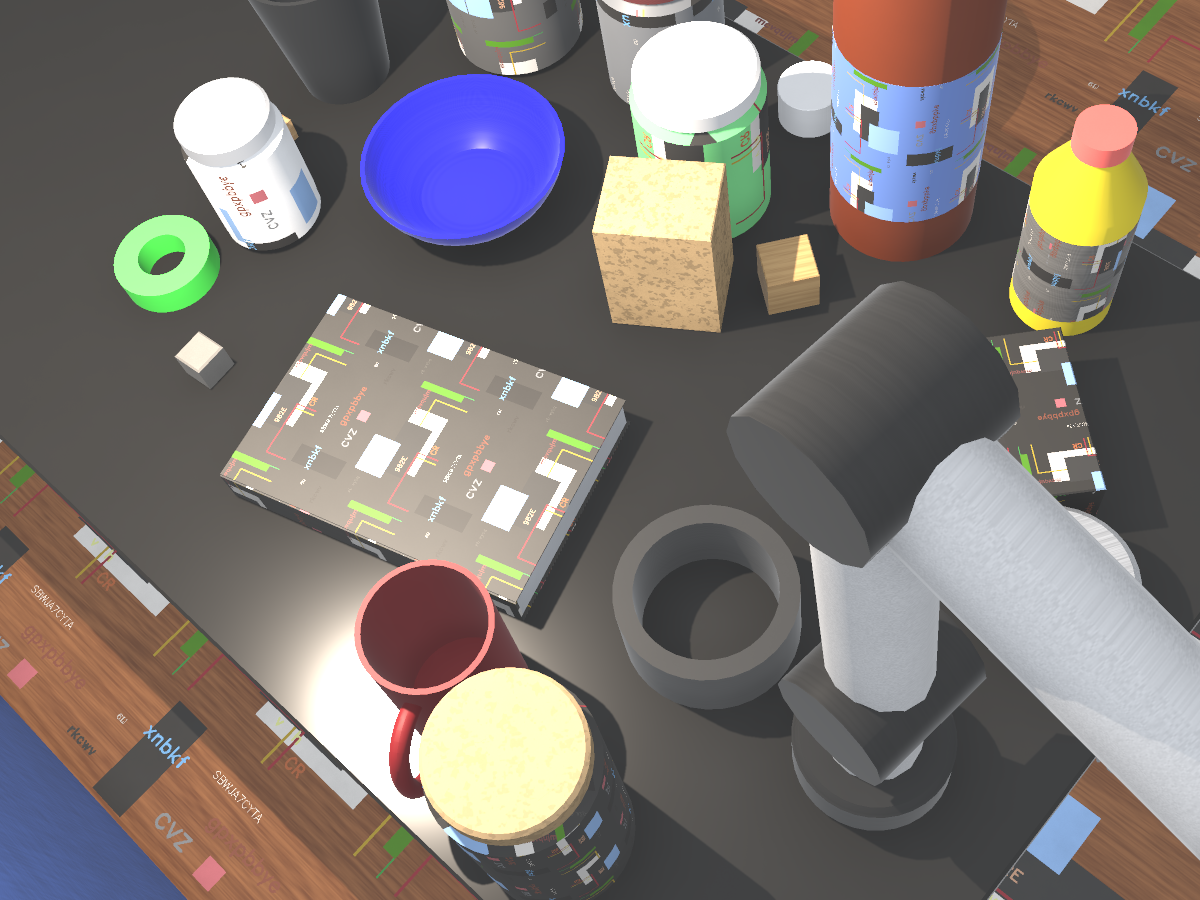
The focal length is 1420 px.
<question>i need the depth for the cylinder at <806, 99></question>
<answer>0.898 m.</answer>
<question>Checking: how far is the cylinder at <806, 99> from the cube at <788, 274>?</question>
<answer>0.137 m.</answer>
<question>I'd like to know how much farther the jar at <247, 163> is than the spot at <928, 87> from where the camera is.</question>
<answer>0.129 m.</answer>
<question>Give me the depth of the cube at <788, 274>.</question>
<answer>0.833 m.</answer>
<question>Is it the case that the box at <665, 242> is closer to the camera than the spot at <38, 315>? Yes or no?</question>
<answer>Yes.</answer>
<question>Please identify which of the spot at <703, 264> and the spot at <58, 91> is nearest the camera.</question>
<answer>The spot at <703, 264>.</answer>
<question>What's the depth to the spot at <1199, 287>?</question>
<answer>0.829 m.</answer>
